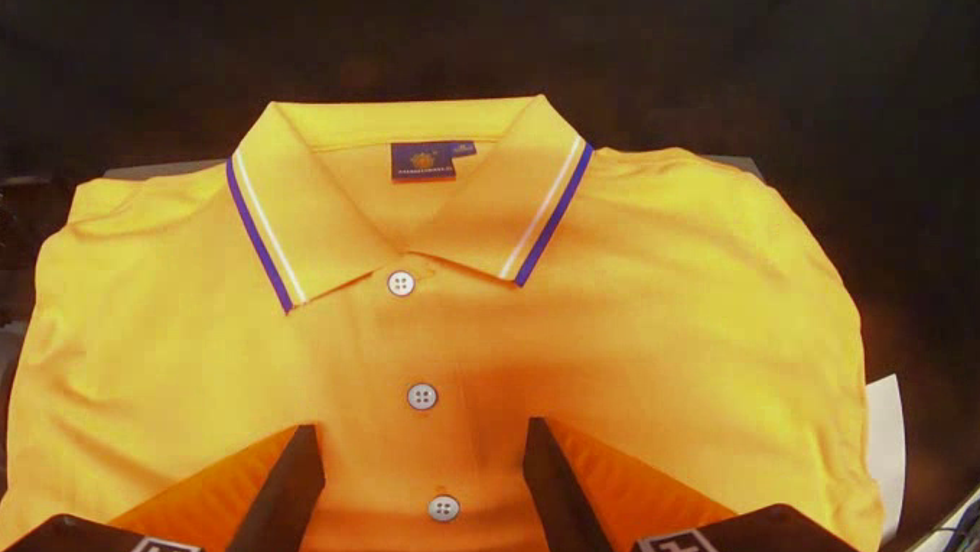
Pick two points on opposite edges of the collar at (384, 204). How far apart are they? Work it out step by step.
Actual span ≈ 16.5 cm
Edge pixels: (236, 208), (572, 199)
Span in pixels = √((572 − 236)² + (208 − 199)²) = 336 px
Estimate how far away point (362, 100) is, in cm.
56.0
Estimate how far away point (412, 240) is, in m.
0.210
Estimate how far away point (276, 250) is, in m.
0.207
